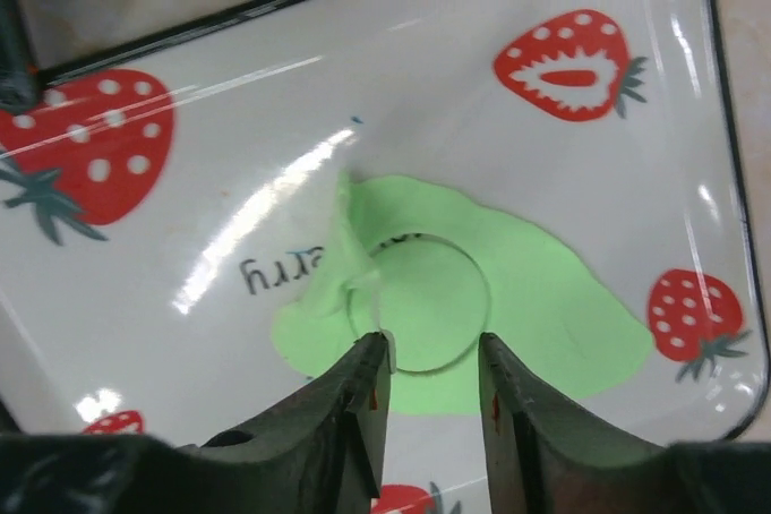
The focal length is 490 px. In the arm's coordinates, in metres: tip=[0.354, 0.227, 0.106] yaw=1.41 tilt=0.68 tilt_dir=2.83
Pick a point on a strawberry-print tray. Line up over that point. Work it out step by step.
Strawberry-print tray: at (148, 203)
Going straight down, the gripper lands at: (413, 284)
Offset right in the picture ≈ -0.116 m
Offset up in the picture ≈ 0.038 m
Picture right, in the arm's axes = (cos(yaw), sin(yaw)) = (cos(1.41), sin(1.41)) = (0.160, 0.987)
Picture up, in the arm's axes = (-sin(yaw), cos(yaw)) = (-0.987, 0.160)
Move = offset right × picture right + offset up × picture up = -0.116 × (0.160, 0.987) + 0.038 × (-0.987, 0.160) = (-0.056, -0.108) m
Target = tip + move = (0.354, 0.227) + (-0.056, -0.108) = (0.298, 0.119) m
Length of the move = √((-0.056)² + (-0.108)²) = 0.122 m
Lined up before moving (within 0.02 m)? 0.122 ≥ 0.02, so no
